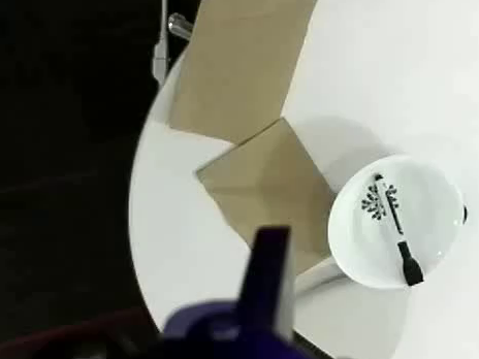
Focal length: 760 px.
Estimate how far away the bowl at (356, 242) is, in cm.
78.7
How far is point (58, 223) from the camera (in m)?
1.44
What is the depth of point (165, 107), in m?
0.72
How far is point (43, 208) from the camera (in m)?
1.42
